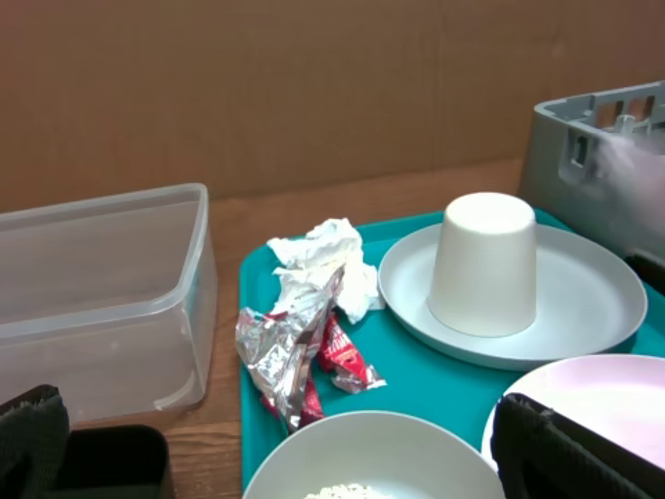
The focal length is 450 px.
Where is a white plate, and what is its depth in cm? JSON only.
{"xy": [619, 402], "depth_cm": 25.4}
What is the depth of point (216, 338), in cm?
37.2
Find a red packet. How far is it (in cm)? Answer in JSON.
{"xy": [348, 356], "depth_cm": 30.6}
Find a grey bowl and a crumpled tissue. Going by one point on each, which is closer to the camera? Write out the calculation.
Grey bowl: at (392, 444), depth ≈ 22.5 cm
Crumpled tissue: at (320, 257), depth ≈ 36.8 cm
Comparison: 22.5 < 36.8
Closer to the camera: grey bowl
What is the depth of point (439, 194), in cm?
54.4
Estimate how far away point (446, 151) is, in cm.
59.8
